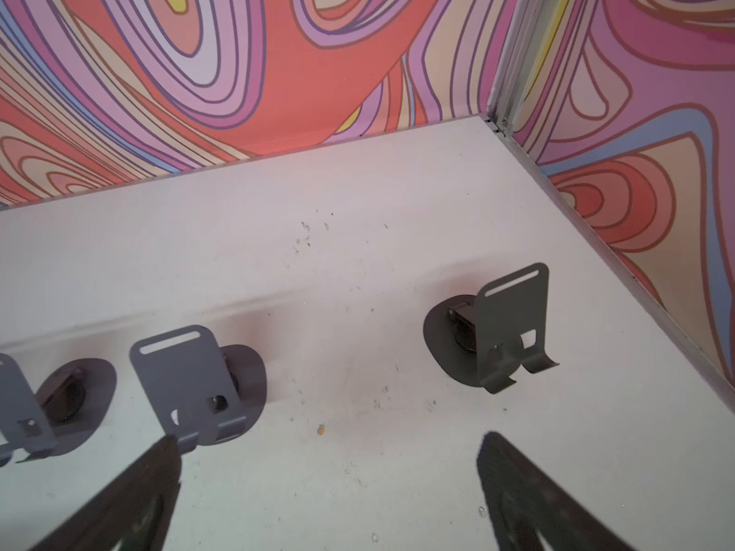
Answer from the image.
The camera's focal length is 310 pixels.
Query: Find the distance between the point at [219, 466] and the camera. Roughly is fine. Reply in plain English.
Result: The point at [219, 466] sits 24 cm from the camera.
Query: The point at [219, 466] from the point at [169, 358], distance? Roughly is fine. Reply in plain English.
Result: The point at [219, 466] and the point at [169, 358] sit about 10 cm from each other.
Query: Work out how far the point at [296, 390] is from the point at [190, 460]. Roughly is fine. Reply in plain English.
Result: Taking depth into account, the point at [296, 390] and the point at [190, 460] are 10 cm apart.
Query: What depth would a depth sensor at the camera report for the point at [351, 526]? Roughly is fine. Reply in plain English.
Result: The estimated depth of the point at [351, 526] from the camera is 22 cm.
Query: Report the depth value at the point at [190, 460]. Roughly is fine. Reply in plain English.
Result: In this image, the depth of the point at [190, 460] is roughly 24 cm.
